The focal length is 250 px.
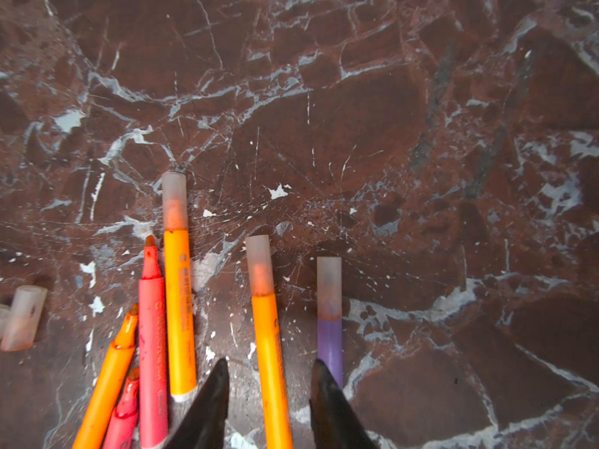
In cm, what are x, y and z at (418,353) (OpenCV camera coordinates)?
(7.5, 7.8, 17.5)

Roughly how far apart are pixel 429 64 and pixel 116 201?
23.6 centimetres

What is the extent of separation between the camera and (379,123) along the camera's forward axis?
185 mm

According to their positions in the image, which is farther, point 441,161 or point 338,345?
point 441,161

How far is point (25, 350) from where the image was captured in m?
0.147

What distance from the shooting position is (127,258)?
15.9 cm

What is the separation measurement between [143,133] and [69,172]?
59 millimetres

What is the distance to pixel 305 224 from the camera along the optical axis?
173 millimetres

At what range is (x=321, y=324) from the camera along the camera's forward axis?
160 millimetres

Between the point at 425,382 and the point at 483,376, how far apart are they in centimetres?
3.7

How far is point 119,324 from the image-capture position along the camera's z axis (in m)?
0.155

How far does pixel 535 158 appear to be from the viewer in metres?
0.194

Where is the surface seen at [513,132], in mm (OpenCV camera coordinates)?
(143, -59, 194)

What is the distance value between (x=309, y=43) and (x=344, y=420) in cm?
20.5

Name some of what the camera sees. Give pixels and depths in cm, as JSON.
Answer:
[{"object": "desk", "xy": [422, 155], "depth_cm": 18.6}, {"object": "capped purple pen", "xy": [329, 341], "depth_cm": 15.7}, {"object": "capped orange pen", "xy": [268, 350], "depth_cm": 15.2}]

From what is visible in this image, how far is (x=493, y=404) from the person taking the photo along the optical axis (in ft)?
0.585
